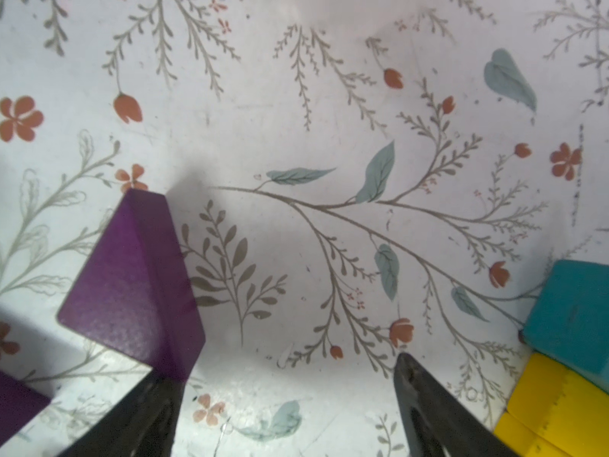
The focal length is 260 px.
Give the range difference of the surface at (x=392, y=242) relative to the surface at (x=163, y=222).
Answer:
0.027 m.
At what distance from the camera does the surface at (x=314, y=285) appear?
Answer:
0.111 m.
How much distance separates the camera from the surface at (x=303, y=352)?
Answer:
0.111 m.
Compute the depth of the surface at (x=245, y=170) in camera coordinates.
Answer:
0.105 m.
Depth estimate for the surface at (x=464, y=207), please.
Answer:
0.122 m.
